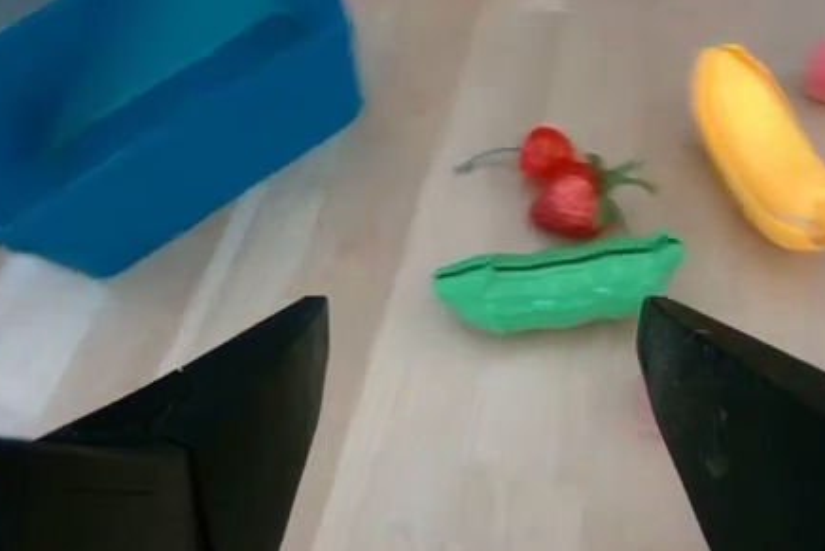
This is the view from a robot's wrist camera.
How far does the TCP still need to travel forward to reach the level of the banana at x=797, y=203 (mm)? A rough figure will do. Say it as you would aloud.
one hundred eight millimetres

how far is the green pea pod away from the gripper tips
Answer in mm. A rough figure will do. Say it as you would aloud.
one hundred twenty millimetres

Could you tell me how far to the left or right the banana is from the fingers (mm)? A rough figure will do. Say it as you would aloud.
right one hundred nineteen millimetres

